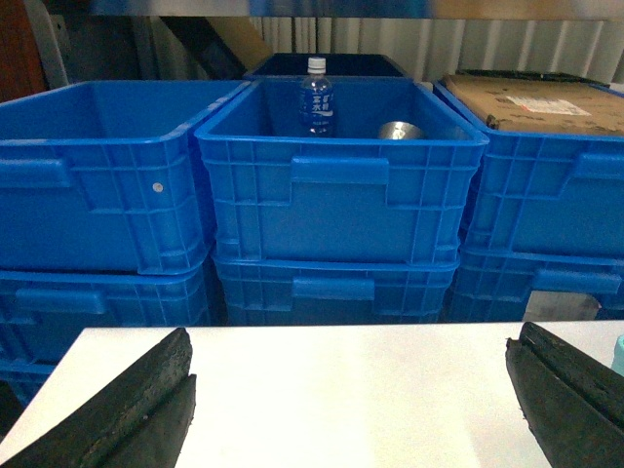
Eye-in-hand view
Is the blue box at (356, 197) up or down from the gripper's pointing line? down
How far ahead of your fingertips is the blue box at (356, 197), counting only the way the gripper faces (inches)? 13.1 inches
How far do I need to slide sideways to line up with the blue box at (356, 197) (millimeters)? 32 millimeters to the right
